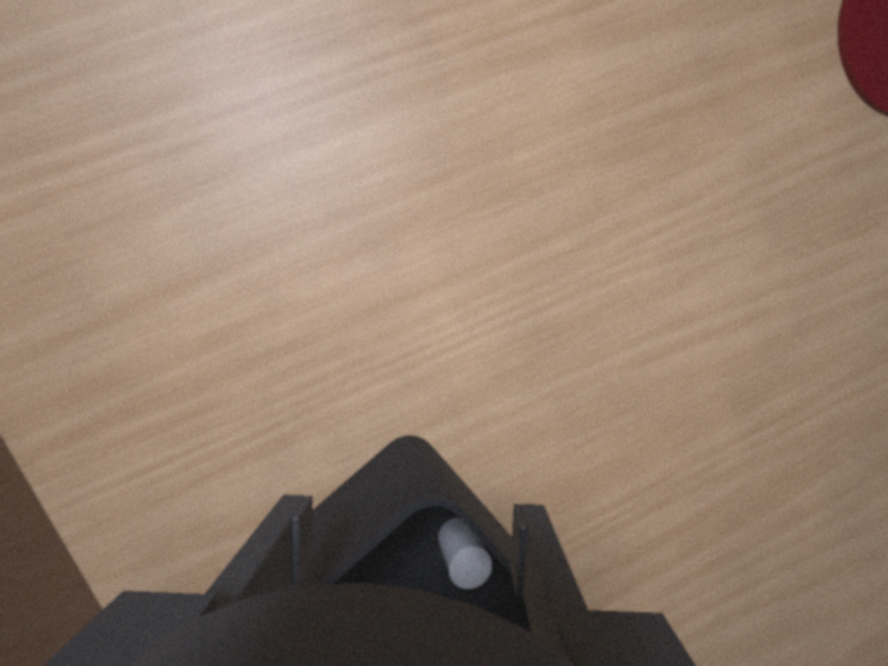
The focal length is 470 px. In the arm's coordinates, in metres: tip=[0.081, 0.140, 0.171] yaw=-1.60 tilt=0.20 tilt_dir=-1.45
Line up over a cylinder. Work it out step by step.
Cylinder: at (464, 554)
Going straight down, the gripper lands at: (389, 435)
Offset right in the image ≈ 0.034 m
Offset up in the image ≈ -0.049 m
Image right, in the arm's axes = (cos(yaw), sin(yaw)) = (cos(-1.60), sin(-1.60)) = (-0.029, -1.000)
Image up, in the arm's axes = (-sin(yaw), cos(yaw)) = (1.000, -0.029)
Move = offset right × image right + offset up × image up = 0.034 × (-0.029, -1.000) + (-0.049) × (1.000, -0.029) = (-0.050, -0.033) m
Goal = tip + move = (0.081, 0.140) + (-0.050, -0.033) = (0.031, 0.107) m
Length of the move = √((-0.050)² + (-0.033)²) = 0.060 m
Lined up before the move (within 0.02 m)? 0.060 ≥ 0.02, so no
